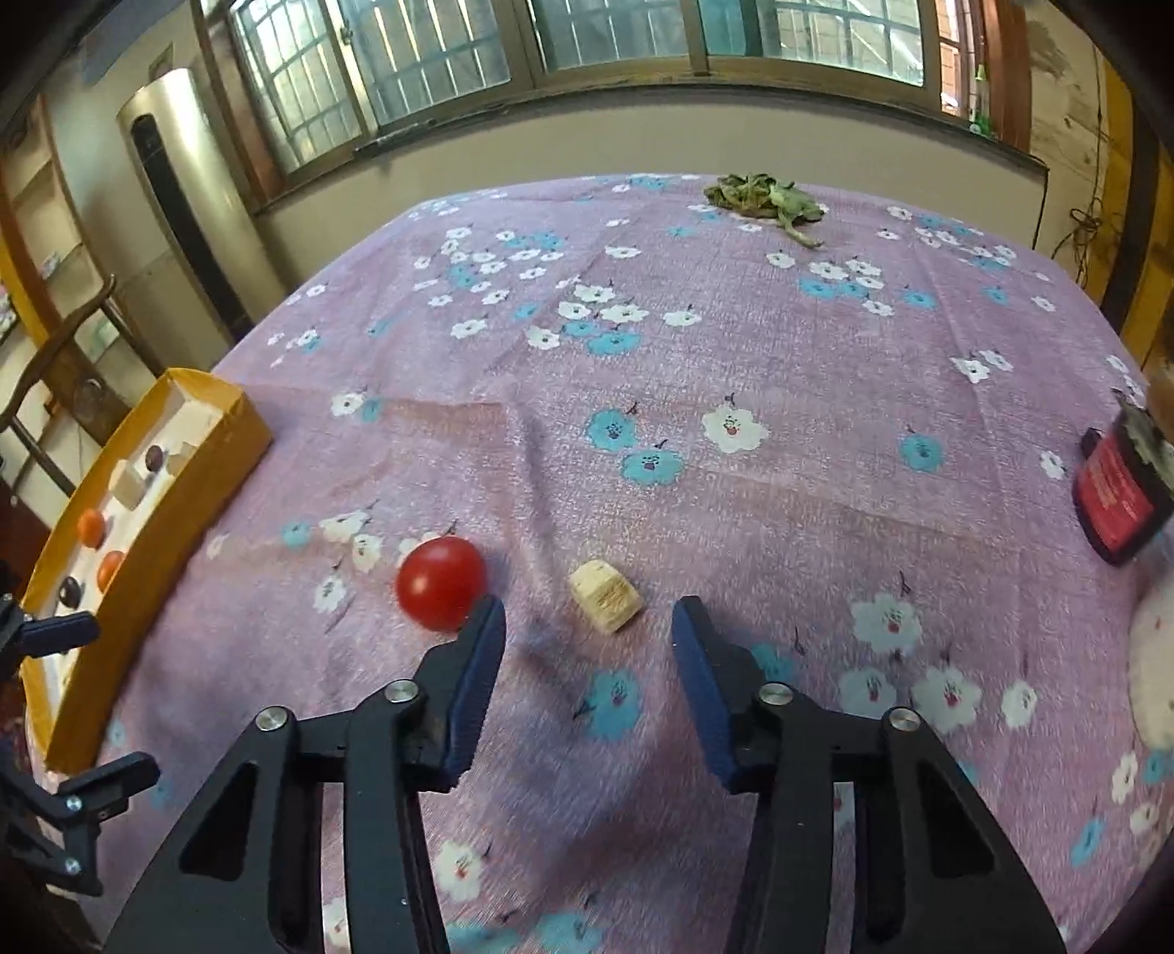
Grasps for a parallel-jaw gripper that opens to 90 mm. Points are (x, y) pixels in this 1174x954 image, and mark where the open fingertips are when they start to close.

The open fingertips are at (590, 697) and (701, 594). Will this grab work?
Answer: No

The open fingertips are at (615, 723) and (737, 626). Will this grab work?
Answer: No

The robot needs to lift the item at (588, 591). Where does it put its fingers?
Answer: [[561, 645], [644, 565]]

